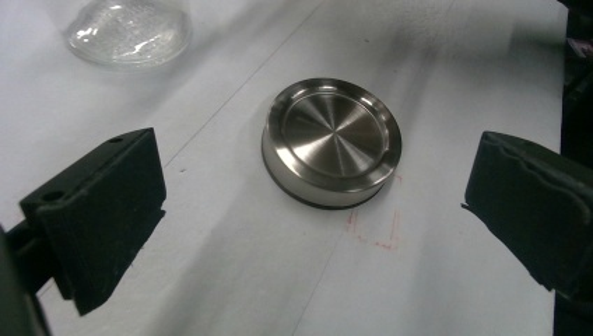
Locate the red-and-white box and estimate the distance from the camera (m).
I can't tell, because I don't see any red-and-white box.
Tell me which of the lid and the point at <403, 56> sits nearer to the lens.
the lid
